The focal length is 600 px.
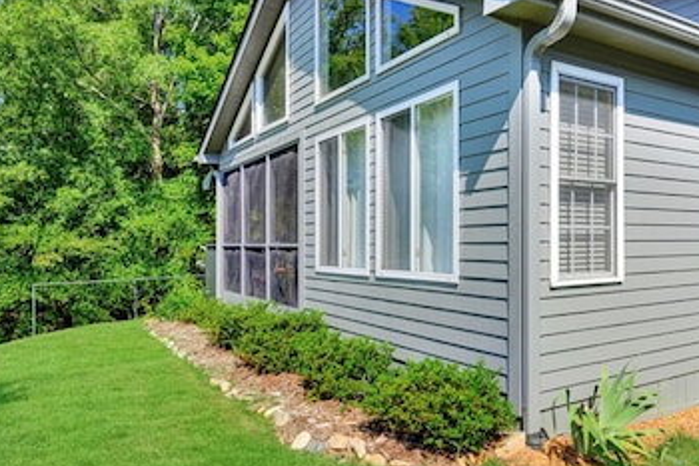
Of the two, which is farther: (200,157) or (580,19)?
(200,157)

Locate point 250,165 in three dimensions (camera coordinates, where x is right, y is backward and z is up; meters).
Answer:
(-1.63, -10.35, 1.14)

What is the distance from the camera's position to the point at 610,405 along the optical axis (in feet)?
13.9

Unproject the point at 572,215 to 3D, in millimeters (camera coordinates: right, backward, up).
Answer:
(1755, -4556, 140)

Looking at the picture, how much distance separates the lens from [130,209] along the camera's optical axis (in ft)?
50.4

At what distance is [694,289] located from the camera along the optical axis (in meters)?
5.35

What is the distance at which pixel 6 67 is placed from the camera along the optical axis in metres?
15.1

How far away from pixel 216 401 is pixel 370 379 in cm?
162

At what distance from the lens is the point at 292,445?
15.6 feet

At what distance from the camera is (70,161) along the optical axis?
15648 mm

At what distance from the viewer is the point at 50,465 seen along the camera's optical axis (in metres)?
4.58

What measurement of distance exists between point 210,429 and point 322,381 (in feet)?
3.54

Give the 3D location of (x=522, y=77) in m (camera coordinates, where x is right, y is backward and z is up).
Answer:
(1.25, -4.24, 1.12)

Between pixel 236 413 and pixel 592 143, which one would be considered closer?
pixel 592 143

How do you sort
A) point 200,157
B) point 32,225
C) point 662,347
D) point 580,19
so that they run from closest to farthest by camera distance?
point 580,19 → point 662,347 → point 200,157 → point 32,225

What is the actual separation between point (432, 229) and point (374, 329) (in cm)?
146

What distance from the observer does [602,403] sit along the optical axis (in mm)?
4284

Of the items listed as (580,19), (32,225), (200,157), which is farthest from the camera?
(32,225)

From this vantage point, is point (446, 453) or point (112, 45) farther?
point (112, 45)

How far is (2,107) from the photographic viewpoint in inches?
613

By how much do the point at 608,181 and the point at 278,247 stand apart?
527 centimetres

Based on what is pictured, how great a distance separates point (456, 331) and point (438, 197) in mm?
1205

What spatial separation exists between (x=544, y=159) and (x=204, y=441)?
3.49 metres
